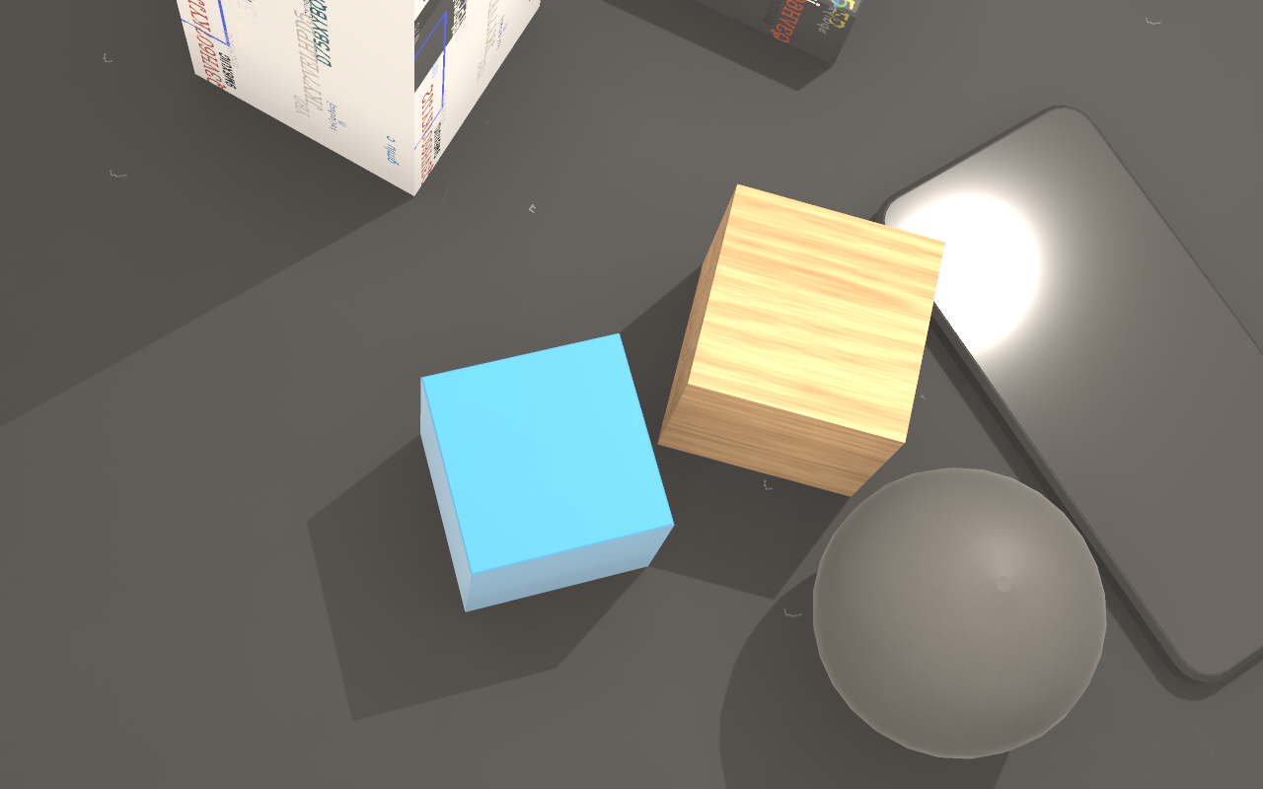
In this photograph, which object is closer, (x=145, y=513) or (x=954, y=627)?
(x=954, y=627)

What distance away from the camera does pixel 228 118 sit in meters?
0.449

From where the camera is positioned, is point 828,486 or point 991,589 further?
point 828,486

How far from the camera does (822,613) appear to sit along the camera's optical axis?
0.390 m

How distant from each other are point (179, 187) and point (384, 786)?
0.161 metres

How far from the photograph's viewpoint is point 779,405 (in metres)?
0.390

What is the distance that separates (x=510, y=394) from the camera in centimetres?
38.8

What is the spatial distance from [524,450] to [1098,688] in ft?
0.529

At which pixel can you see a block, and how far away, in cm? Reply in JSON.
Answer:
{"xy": [543, 470], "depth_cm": 38.3}

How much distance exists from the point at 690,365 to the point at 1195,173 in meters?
0.174

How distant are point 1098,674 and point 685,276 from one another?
0.146 m

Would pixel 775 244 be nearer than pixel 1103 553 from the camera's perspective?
Yes

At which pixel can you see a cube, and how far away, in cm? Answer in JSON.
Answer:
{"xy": [803, 342], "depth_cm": 39.5}

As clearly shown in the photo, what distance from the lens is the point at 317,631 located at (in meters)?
0.413

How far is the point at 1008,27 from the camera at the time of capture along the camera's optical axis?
0.486 metres

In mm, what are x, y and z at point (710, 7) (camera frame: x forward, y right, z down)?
(475, 22, -107)

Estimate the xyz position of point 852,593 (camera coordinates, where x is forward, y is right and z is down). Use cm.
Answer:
(38.0, 4.9, 4.4)

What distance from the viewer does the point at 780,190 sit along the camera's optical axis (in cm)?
46.2

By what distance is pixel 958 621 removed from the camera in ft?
1.201
